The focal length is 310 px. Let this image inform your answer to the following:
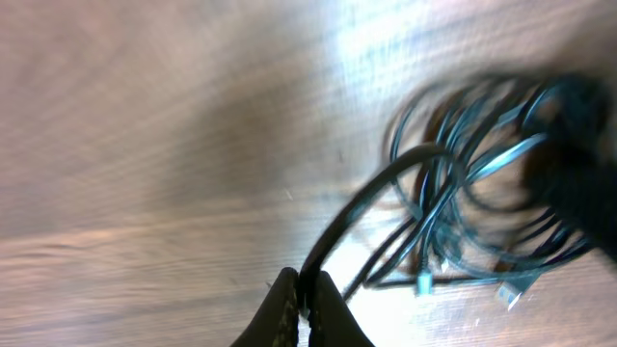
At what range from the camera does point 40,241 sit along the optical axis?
0.201 meters

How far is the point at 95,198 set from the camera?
19.2 centimetres

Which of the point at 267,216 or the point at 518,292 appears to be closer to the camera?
the point at 267,216

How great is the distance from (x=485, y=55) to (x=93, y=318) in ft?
1.007

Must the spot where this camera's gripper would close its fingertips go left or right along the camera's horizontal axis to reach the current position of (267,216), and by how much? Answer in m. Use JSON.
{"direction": "left", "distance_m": 0.025}

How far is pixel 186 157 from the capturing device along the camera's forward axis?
0.184 meters

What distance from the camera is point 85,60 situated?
0.165 metres

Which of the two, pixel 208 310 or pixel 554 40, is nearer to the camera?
pixel 554 40

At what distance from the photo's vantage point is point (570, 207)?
0.172 metres

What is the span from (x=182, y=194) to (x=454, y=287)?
194mm

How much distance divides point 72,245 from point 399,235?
0.214 m

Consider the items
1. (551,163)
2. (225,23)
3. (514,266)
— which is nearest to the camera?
(225,23)

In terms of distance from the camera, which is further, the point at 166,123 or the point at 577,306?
the point at 577,306

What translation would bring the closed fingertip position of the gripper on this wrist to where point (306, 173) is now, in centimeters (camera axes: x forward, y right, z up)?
(9.3, -0.1, 3.4)

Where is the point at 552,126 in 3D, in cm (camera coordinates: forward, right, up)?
(18.0, 14.1, 2.7)

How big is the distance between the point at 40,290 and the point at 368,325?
9.15 inches

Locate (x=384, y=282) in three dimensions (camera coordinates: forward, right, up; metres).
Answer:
(0.216, 0.052, -0.075)

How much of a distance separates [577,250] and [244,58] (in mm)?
244

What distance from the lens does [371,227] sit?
0.201 m

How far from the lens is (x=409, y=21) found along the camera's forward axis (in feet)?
0.529

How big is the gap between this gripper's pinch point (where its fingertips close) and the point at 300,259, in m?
0.116

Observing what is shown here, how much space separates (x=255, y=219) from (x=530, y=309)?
0.688 ft

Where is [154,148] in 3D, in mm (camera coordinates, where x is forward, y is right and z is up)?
(182, -90, 15)

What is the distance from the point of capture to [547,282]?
0.717 ft

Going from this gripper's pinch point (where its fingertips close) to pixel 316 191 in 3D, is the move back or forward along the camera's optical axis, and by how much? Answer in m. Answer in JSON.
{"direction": "forward", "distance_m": 0.097}

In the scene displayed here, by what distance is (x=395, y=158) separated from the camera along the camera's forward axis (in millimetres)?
185

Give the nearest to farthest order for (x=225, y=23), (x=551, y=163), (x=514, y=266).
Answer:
(x=225, y=23) → (x=551, y=163) → (x=514, y=266)
